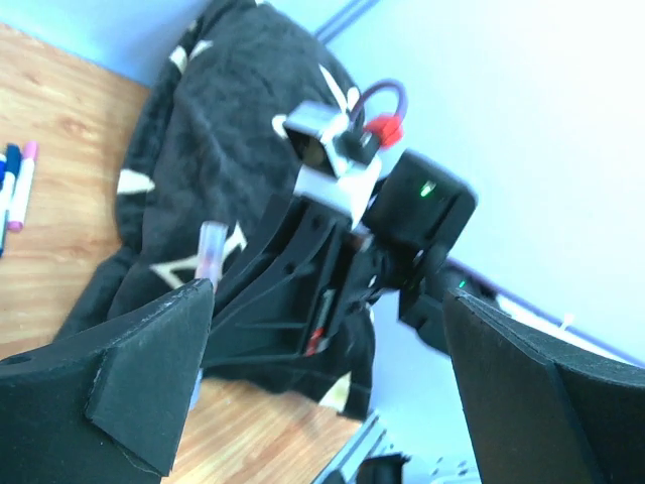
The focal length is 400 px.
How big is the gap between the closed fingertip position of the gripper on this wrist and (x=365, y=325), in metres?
0.399

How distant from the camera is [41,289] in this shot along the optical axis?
14.67 inches

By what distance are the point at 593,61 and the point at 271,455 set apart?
0.779 metres

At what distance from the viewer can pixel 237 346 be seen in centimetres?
23.8

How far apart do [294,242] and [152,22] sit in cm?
59.2

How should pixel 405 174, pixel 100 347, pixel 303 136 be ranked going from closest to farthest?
pixel 100 347 < pixel 303 136 < pixel 405 174

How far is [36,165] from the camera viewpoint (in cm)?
43.9

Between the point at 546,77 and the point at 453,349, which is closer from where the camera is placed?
the point at 453,349

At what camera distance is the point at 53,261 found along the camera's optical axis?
39.7 cm

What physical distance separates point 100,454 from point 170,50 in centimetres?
76.5

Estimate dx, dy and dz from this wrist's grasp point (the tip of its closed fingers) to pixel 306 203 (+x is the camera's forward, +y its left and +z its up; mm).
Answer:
(111, 14, 46)

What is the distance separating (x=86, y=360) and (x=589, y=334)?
0.752 m

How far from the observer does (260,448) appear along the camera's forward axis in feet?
1.622

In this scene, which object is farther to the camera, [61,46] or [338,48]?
[338,48]

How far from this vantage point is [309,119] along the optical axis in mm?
246

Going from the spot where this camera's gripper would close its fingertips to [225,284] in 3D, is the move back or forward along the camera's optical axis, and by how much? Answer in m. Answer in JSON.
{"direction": "forward", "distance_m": 0.092}

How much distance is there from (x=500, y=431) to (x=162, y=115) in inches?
23.49

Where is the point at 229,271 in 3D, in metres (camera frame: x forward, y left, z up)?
(0.249, 0.063, -0.016)

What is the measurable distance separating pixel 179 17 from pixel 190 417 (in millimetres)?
616

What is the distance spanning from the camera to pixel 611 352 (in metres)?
0.617

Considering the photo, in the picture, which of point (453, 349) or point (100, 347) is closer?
point (100, 347)

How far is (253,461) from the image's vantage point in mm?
475

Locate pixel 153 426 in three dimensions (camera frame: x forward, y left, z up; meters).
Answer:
(0.102, 0.046, -0.047)

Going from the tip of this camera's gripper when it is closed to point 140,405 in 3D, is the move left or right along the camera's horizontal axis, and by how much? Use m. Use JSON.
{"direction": "left", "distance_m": 0.045}

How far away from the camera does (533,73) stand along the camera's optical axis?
2.222ft

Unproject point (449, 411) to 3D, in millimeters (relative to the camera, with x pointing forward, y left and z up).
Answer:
(735, -228, -312)

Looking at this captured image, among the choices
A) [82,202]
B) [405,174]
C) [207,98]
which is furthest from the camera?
[207,98]
